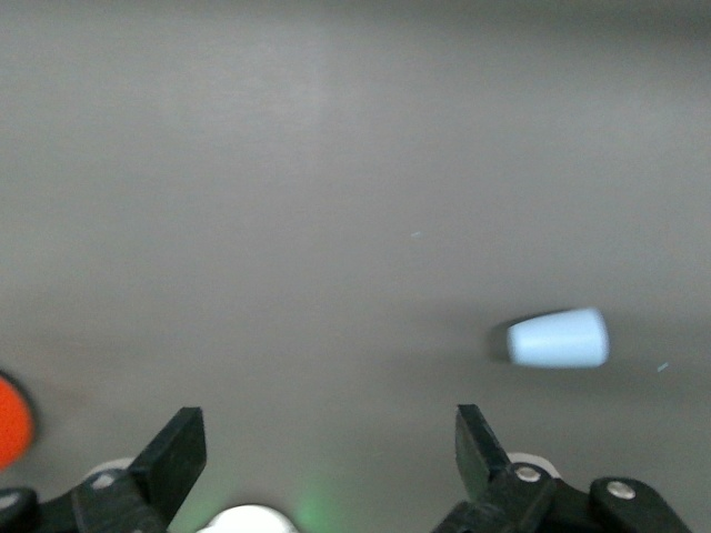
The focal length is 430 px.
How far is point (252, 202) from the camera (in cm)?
60.7
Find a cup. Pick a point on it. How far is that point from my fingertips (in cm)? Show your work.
Where the fingertips would meet: pixel (331, 434), depth ≈ 16.4 cm
Cup: pixel (558, 339), depth ≈ 56.2 cm
Ahead = object depth - fingertip depth = 56.2 - 16.4 = 39.8 cm
Right of the fingertips ≈ 27.1 cm
Down from the fingertips ≈ 2.7 cm
Distance = sqrt(ahead^2 + right^2 + down^2) = sqrt(39.8^2 + 27.1^2 + 2.7^2) = 48.2 cm
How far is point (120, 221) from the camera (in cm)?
62.3
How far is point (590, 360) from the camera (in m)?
0.557
